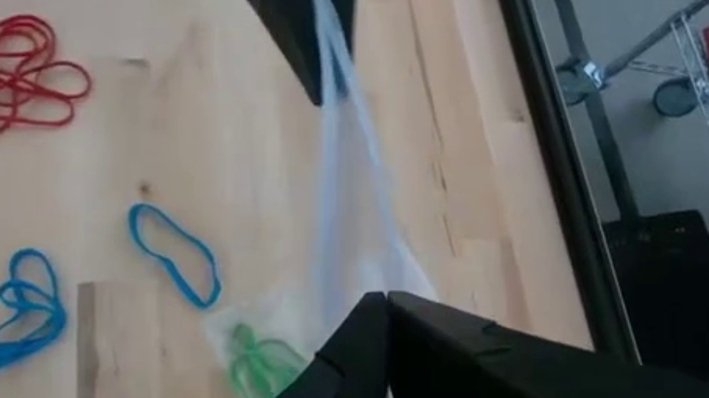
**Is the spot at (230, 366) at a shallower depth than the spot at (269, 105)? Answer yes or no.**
Yes

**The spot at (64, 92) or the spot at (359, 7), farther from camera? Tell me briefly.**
The spot at (359, 7).

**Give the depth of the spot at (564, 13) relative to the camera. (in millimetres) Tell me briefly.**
1698 millimeters.

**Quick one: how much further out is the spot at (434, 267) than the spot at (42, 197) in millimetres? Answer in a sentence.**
My estimate is 72 millimeters.

